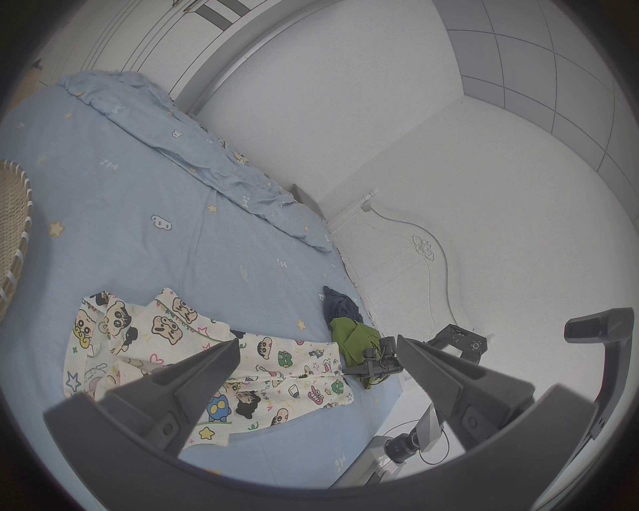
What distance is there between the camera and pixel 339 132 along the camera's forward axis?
4.819 ft

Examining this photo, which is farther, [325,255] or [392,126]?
[392,126]

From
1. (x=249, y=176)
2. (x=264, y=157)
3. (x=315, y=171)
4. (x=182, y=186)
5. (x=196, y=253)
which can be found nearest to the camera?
(x=196, y=253)

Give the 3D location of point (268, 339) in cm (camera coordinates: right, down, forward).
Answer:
(-11.8, 19.3, 36.5)

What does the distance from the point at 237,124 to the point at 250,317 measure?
5.160 ft

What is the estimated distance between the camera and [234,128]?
117.2cm

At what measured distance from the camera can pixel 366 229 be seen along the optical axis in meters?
1.396

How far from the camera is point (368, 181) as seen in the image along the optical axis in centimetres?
162.8

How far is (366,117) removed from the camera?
1.405 meters

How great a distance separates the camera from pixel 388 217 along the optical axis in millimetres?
1313

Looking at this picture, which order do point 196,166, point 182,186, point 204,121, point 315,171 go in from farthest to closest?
point 315,171 → point 204,121 → point 196,166 → point 182,186

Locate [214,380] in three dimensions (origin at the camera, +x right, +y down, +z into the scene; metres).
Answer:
(-0.049, 0.058, 0.062)

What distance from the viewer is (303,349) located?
0.443 meters

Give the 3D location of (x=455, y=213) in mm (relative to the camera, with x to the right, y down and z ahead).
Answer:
(968, -303, 1016)

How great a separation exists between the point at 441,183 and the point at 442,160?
0.289m

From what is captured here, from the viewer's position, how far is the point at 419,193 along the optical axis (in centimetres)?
123.7

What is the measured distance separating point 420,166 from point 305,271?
1.435m

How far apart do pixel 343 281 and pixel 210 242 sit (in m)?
0.848

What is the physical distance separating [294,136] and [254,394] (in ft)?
5.845

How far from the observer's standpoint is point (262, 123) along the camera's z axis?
122.7 cm

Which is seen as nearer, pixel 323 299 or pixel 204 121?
pixel 323 299

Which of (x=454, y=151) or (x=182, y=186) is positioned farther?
(x=454, y=151)

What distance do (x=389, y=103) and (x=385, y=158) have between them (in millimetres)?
586
